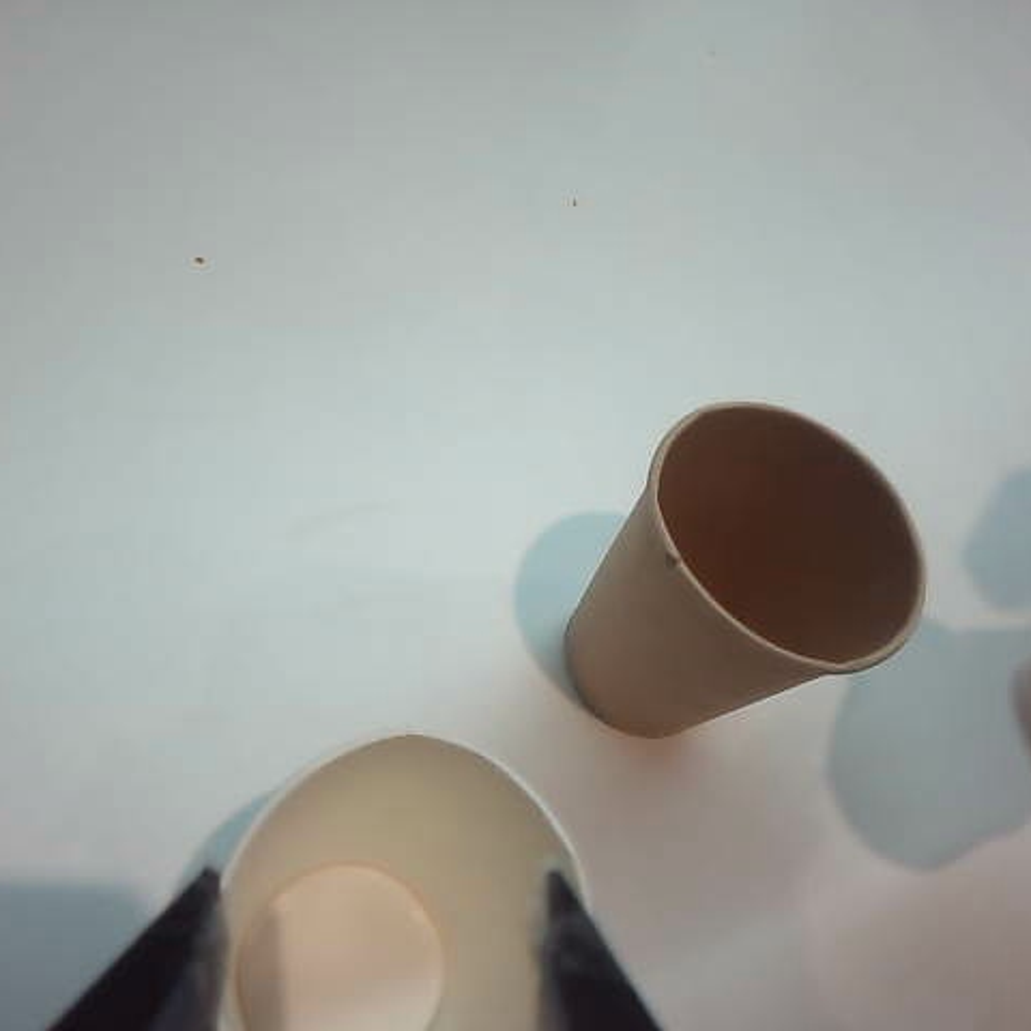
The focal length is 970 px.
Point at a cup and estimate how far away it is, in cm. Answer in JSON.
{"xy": [761, 570], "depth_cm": 29.8}
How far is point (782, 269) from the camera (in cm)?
44.1
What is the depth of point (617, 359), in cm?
38.7
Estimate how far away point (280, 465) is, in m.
0.323
